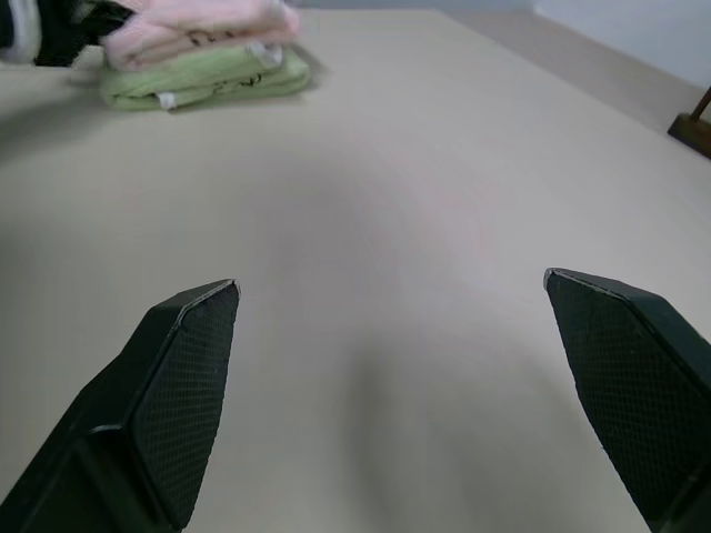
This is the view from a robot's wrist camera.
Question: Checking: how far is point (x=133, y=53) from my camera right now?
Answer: 37.2 cm

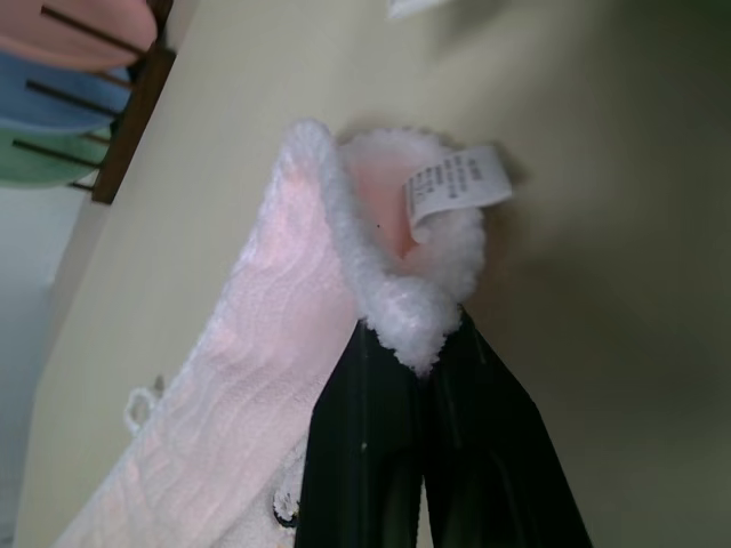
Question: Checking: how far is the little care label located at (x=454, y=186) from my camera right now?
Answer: 10.1 cm

